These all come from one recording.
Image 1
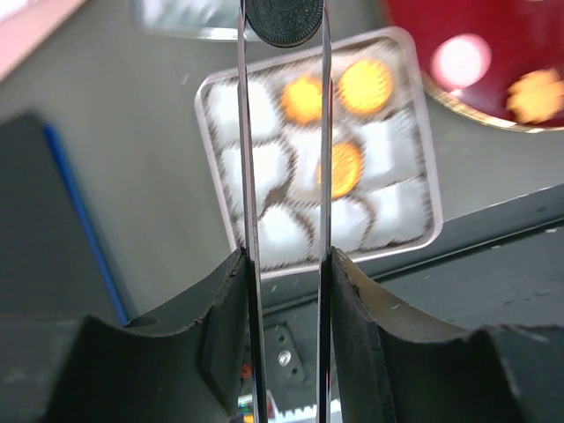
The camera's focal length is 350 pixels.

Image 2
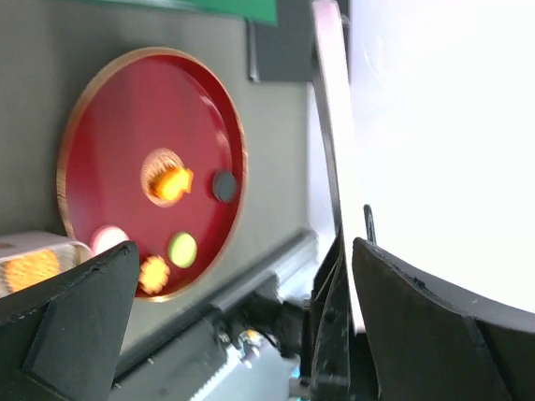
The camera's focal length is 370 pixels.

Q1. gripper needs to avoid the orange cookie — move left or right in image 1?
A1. left

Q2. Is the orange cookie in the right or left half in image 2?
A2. left

